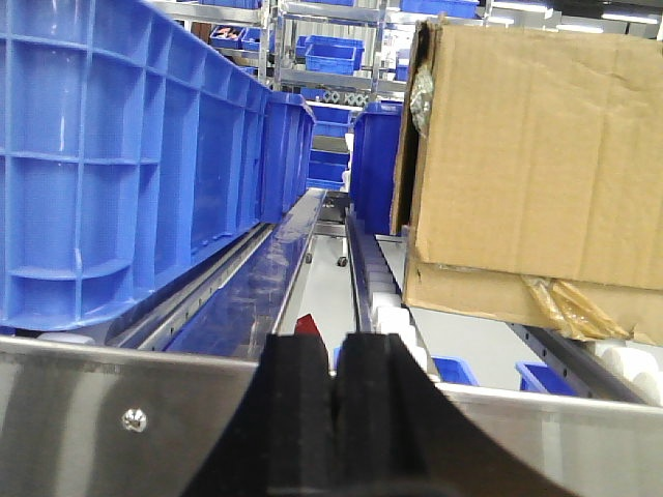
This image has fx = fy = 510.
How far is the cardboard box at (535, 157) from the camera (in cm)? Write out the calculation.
Physical size ≈ 19.1 cm
Edge pixels: (523, 324), (545, 31)
Apparent size = √((545 − 523)² + (324 − 31)²) = 294 px
Distance = focal length × physical size ÷ apparent size = 510 × 19.1 ÷ 294 = 33.1 cm
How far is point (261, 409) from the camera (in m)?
0.09
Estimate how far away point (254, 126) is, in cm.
55.2
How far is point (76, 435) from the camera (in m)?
0.18
